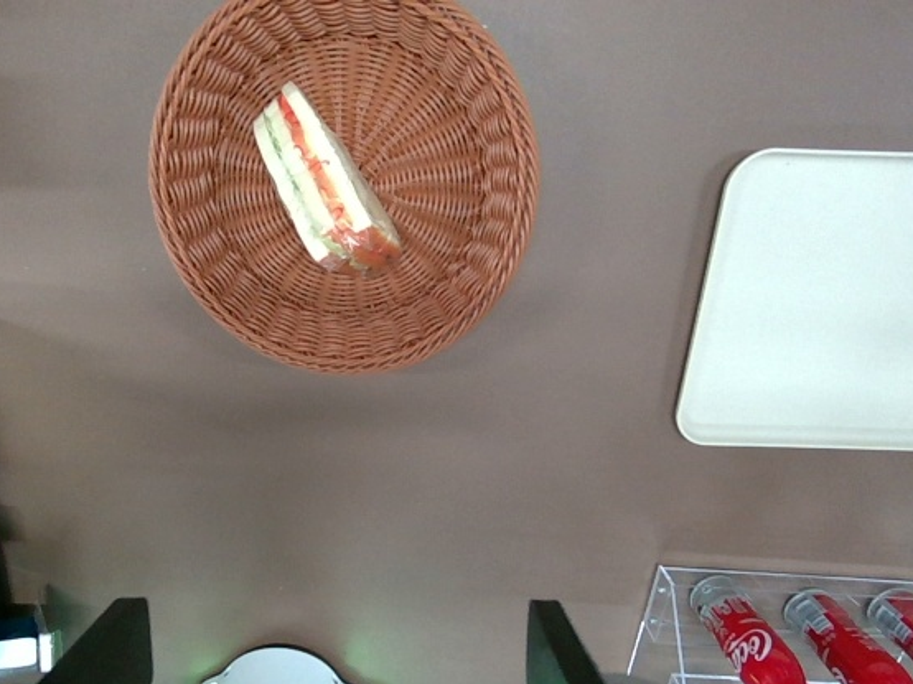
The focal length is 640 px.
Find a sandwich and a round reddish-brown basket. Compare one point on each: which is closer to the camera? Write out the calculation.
Sandwich: at (345, 229), depth ≈ 42.3 cm
Round reddish-brown basket: at (407, 78), depth ≈ 48.8 cm
Depths: 42.3 < 48.8
Answer: sandwich
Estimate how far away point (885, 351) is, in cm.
58.2
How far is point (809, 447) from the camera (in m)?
0.61
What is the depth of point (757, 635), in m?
0.59
